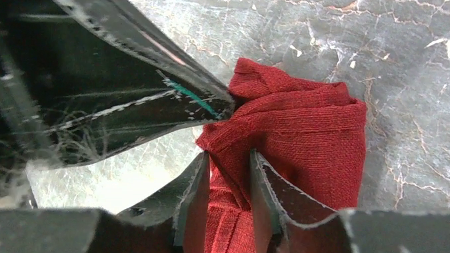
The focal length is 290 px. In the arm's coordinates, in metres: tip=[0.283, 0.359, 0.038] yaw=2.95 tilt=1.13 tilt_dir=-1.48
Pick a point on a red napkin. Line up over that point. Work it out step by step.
Red napkin: at (297, 120)
Spot straight below the gripper: (229, 157)
Offset right in the picture: about 0.039 m
Offset up in the picture: about 0.015 m
Picture right, in the arm's axes = (cos(yaw), sin(yaw)) = (cos(2.95), sin(2.95)) = (-0.982, 0.190)
Picture up, in the arm's axes = (-sin(yaw), cos(yaw)) = (-0.190, -0.982)
Move = offset right * picture right + offset up * picture up = 0.039 * (-0.982, 0.190) + 0.015 * (-0.190, -0.982) = (-0.041, -0.007) m
New position = tip + move = (0.283, 0.359) + (-0.041, -0.007) = (0.242, 0.352) m
Length of the move = sqrt((-0.041)^2 + (-0.007)^2) = 0.042 m
Already lined up (within 0.02 m)? 0.042 >= 0.02, so no
